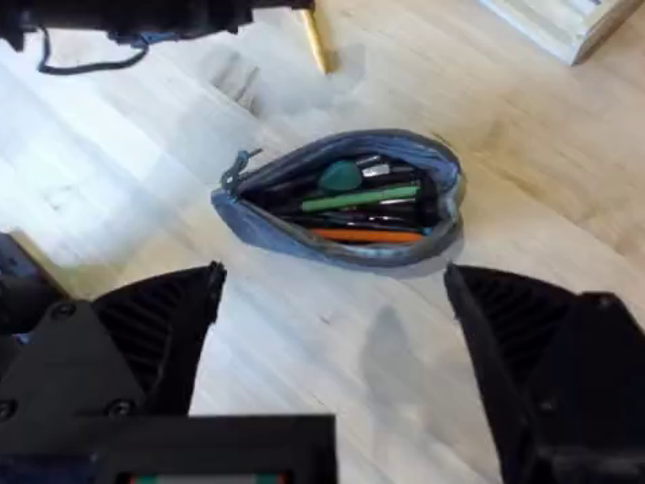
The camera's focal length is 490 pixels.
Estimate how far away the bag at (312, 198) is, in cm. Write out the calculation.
Real size ≈ 22.7 cm
Endpoints: (211, 198), (457, 198)
Size in the image = 457 − 211 = 246 px
Depth = focal length × real size / size in the image = 490 × 22.7 / 246 = 45.2 cm
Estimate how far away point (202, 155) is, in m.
0.55
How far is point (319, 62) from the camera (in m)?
0.53
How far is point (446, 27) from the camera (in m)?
0.50
